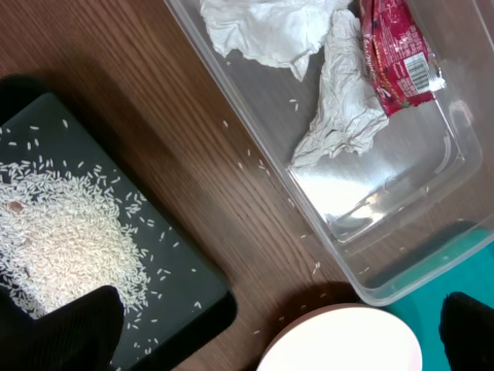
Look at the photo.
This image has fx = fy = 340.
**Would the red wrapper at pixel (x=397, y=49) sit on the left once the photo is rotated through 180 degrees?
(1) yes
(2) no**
1

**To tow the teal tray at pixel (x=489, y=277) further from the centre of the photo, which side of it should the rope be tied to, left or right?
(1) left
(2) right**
2

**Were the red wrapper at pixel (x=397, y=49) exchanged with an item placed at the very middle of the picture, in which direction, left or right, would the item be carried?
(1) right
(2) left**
1

